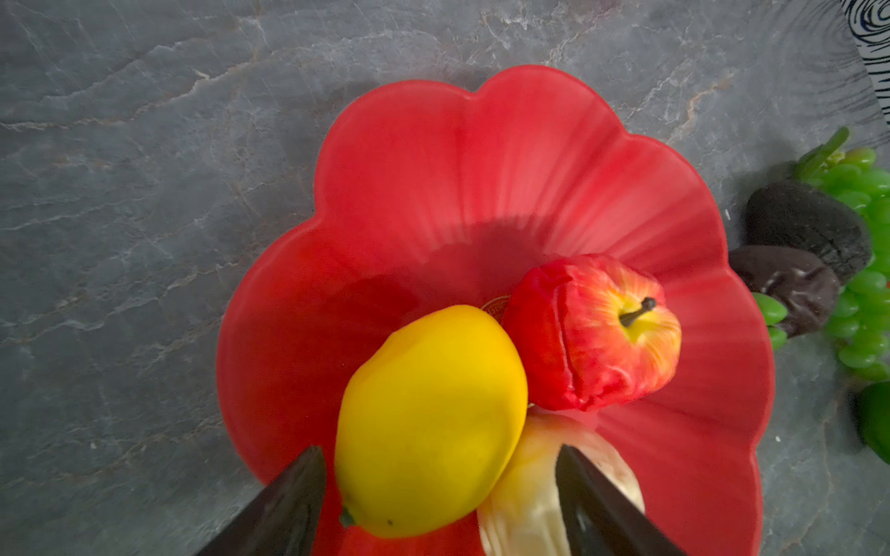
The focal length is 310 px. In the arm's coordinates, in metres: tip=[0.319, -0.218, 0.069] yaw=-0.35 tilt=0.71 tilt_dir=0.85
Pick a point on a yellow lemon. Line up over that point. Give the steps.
Yellow lemon: at (434, 406)
Spot straight below the gripper: (439, 462)
Offset right in the image ≈ -0.003 m
Offset up in the image ≈ 0.016 m
Image right, in the arm's axes = (cos(yaw), sin(yaw)) = (cos(-0.35), sin(-0.35)) = (0.939, -0.343)
Image up, in the arm's axes = (-sin(yaw), cos(yaw)) = (0.343, 0.939)
Move = offset right × image right + offset up × image up = -0.003 × (0.939, -0.343) + 0.016 × (0.343, 0.939) = (0.003, 0.016) m
Goal = tip + move = (0.319, -0.218) + (0.003, 0.016) = (0.322, -0.202) m
Distance to move = √(0.003² + 0.016²) = 0.016 m
Lined up already (within 0.02 m)? 0.016 < 0.02, so yes
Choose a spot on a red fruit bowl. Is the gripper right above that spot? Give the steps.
Red fruit bowl: at (467, 188)
Spot straight below the gripper: (439, 462)
Offset right in the image ≈ 0.031 m
Offset up in the image ≈ 0.111 m
Image right, in the arm's axes = (cos(yaw), sin(yaw)) = (cos(-0.35), sin(-0.35)) = (0.939, -0.343)
Image up, in the arm's axes = (-sin(yaw), cos(yaw)) = (0.343, 0.939)
Move = offset right × image right + offset up × image up = 0.031 × (0.939, -0.343) + 0.111 × (0.343, 0.939) = (0.067, 0.094) m
Goal = tip + move = (0.319, -0.218) + (0.067, 0.094) = (0.386, -0.124) m
Distance to move = √(0.067² + 0.094²) = 0.115 m
Lined up (within 0.02 m)? 0.115 ≥ 0.02, so no
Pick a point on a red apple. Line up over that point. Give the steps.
Red apple: at (591, 327)
Spot straight below the gripper: (439, 462)
Offset right in the image ≈ 0.058 m
Offset up in the image ≈ 0.039 m
Image right, in the arm's axes = (cos(yaw), sin(yaw)) = (cos(-0.35), sin(-0.35)) = (0.939, -0.343)
Image up, in the arm's axes = (-sin(yaw), cos(yaw)) = (0.343, 0.939)
Move = offset right × image right + offset up × image up = 0.058 × (0.939, -0.343) + 0.039 × (0.343, 0.939) = (0.068, 0.017) m
Goal = tip + move = (0.319, -0.218) + (0.068, 0.017) = (0.387, -0.201) m
Distance to move = √(0.068² + 0.017²) = 0.070 m
Lined up already (within 0.02 m)? 0.070 ≥ 0.02, so no
